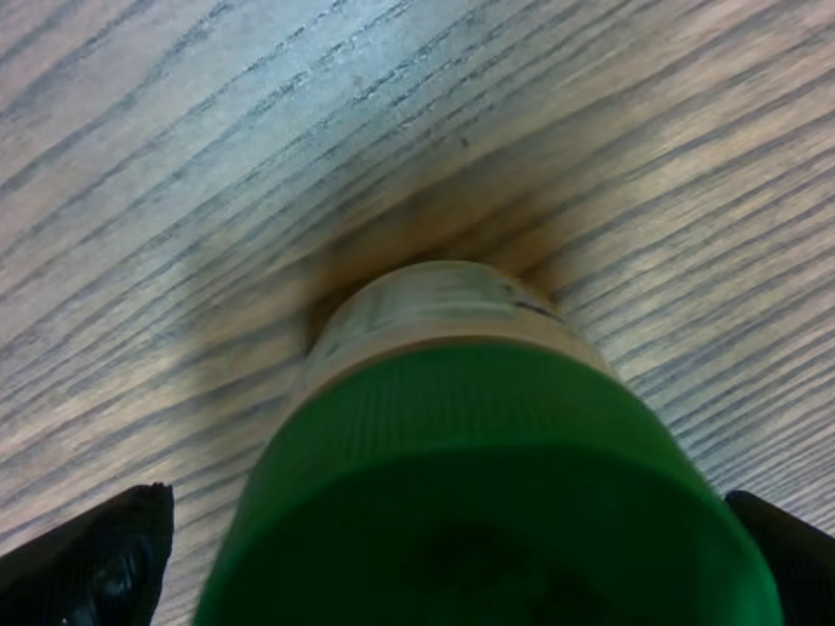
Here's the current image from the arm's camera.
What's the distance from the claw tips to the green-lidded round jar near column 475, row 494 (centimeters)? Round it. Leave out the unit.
4

